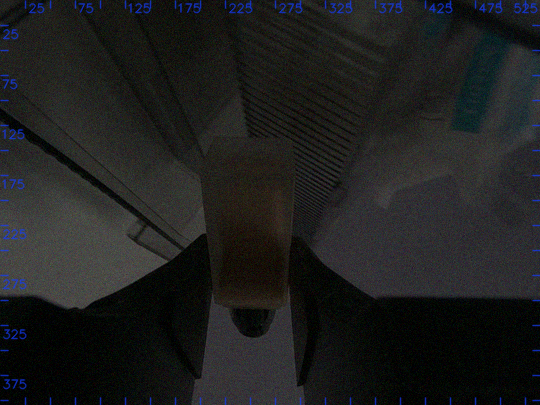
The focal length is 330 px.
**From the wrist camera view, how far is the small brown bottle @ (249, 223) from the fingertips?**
~0.030 m

